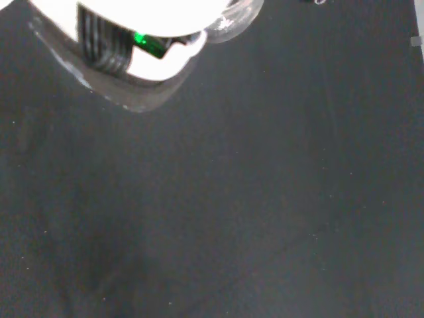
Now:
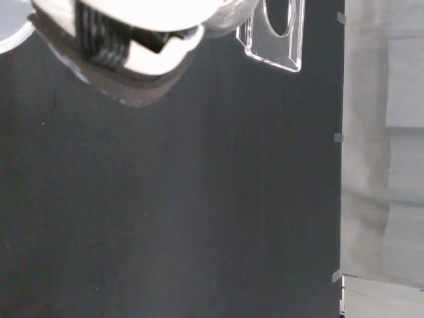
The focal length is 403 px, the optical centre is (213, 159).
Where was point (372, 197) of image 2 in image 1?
out of view
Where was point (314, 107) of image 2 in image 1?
[377, 13]
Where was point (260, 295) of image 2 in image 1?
[353, 223]
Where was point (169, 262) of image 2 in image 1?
[245, 203]
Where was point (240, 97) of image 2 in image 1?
[285, 21]
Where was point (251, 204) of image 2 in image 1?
[322, 132]
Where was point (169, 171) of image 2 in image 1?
[224, 114]
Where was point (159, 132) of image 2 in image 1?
[205, 77]
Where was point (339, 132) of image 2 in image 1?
[416, 35]
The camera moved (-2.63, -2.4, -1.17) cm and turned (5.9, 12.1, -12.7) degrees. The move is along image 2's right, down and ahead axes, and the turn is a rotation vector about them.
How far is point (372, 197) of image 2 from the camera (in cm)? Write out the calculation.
Match in image 1: out of view, so can't triangulate
Estimated depth ≈ 83.7 cm
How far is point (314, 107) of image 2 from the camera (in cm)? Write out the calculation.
Match in image 1: (377, 13)
Lens distortion: small
With the camera's turn undone = (377, 13) rotated by (-5.9, -12.1, 12.7) degrees = (303, 93)
Shift in y = 93 - 107 = -14 px
Pixels from centre = 93 - 159 = -66 px
Depth = (focal length × move down - pixels from centre × move ahead) / shift = (403 × (-2.4) - (-66) × (-1.17)) / (-14) = (-967.2 - 77.22) / (-14) = -1044.42 / (-14) = 74.6 cm
